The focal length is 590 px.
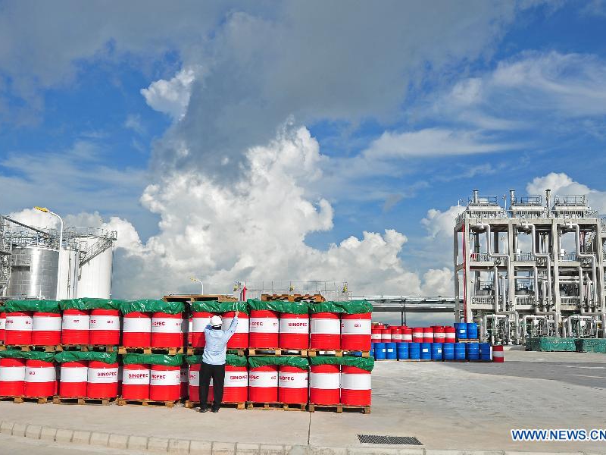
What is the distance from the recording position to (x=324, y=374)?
11841mm

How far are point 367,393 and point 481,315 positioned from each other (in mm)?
49805

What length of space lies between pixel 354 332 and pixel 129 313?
4.76 metres

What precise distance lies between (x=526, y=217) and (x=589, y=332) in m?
12.8

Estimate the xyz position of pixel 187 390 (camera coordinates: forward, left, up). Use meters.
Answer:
(12.32, 2.43, -3.43)

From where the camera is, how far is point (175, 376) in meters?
12.0

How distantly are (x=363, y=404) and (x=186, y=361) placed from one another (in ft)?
12.2

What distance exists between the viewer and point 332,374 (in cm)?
1185

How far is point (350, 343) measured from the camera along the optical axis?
39.5 ft

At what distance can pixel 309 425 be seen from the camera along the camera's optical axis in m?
10.3

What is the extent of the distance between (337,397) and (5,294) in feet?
141

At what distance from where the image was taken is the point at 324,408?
39.9ft

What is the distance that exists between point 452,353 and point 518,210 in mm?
31148

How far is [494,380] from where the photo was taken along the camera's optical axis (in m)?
20.9

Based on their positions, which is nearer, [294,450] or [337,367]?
[294,450]

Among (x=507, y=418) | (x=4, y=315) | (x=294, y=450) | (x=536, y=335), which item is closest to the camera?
(x=294, y=450)

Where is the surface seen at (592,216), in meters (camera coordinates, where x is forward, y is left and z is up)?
(61.56, -29.95, 1.13)

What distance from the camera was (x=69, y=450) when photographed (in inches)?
337

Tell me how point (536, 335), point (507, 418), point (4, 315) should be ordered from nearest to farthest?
1. point (507, 418)
2. point (4, 315)
3. point (536, 335)

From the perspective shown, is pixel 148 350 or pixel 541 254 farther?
pixel 541 254

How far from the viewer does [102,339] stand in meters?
12.4

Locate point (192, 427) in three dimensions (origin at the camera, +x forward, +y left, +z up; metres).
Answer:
(9.81, 1.85, -3.34)

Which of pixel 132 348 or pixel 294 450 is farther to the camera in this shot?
pixel 132 348
